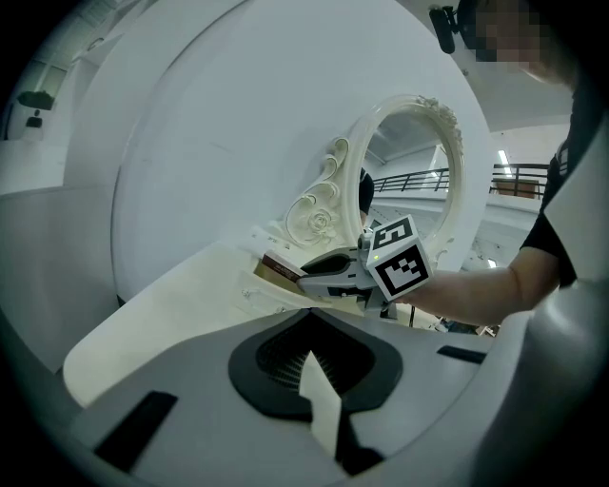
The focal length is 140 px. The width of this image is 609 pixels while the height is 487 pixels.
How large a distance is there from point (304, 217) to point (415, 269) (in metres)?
0.289

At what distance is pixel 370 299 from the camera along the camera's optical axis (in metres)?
0.180

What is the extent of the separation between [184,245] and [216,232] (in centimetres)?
14.1

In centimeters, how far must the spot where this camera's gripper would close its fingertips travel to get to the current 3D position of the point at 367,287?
9.4

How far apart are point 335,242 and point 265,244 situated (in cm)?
20.4

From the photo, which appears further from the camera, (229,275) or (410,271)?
(229,275)

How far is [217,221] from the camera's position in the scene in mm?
384

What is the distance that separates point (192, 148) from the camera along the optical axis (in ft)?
1.053

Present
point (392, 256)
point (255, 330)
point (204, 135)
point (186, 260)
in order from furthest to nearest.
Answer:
1. point (204, 135)
2. point (186, 260)
3. point (392, 256)
4. point (255, 330)

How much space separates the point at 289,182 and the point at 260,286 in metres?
0.278

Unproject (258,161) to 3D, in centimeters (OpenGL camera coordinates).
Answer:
(-12.8, 21.8, -35.2)

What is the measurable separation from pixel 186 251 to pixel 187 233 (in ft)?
0.208

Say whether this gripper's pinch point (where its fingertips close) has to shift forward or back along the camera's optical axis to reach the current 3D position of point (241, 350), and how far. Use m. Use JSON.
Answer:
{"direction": "back", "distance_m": 0.057}

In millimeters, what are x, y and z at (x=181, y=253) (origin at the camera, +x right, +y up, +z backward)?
(-421, -42, -399)

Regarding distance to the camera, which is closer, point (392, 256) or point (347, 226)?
point (392, 256)

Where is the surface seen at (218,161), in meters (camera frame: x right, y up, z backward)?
(-0.247, 0.228, -0.342)

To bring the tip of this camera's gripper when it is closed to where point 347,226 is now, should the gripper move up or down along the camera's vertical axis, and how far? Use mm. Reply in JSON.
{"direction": "up", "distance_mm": 94}

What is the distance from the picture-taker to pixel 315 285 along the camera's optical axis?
213 mm

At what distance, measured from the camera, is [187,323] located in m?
0.150

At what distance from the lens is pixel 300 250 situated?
15.29 inches

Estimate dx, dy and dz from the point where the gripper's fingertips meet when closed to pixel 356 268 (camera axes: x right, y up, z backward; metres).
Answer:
(0.066, 0.013, -0.091)

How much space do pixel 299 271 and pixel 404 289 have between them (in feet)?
0.519

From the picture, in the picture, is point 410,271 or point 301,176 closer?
point 410,271

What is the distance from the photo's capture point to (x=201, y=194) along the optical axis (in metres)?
0.361

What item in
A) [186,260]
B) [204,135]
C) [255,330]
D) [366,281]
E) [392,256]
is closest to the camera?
[255,330]

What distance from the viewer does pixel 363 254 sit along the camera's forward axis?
0.201 meters

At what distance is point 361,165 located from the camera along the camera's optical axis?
36.1cm
